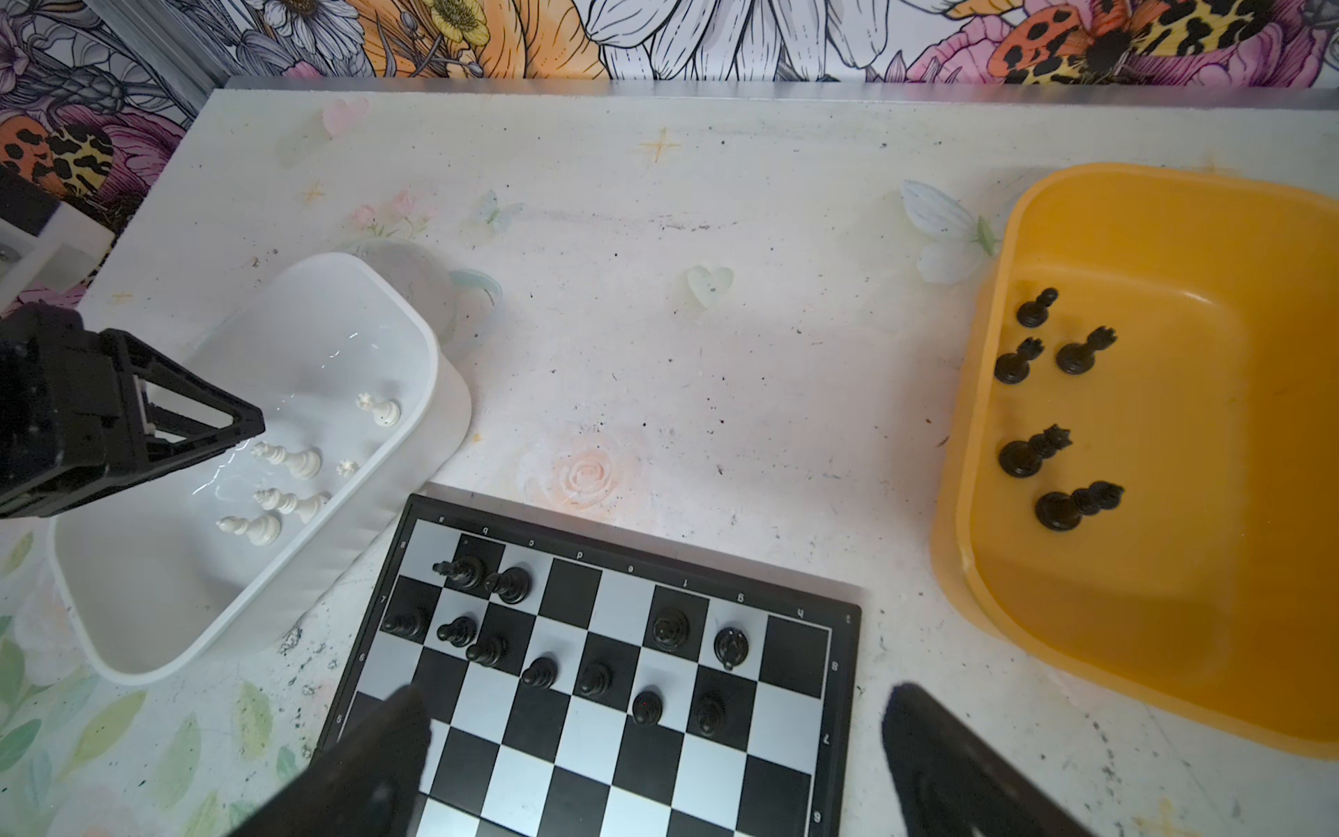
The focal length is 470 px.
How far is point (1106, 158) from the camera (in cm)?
32.4
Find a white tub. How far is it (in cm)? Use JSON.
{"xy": [339, 312], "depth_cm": 35.2}
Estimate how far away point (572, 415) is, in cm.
32.6
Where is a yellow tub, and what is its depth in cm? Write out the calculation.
Pixel: (1194, 580)
Edges: (1134, 166), (1134, 698)
Size in pixels = 698 - 166 = 532 px
True size ≈ 24.6 cm
Distance = focal length * true size / size in pixels = 470 * 24.6 / 532 = 21.7 cm
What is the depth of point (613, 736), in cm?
24.6
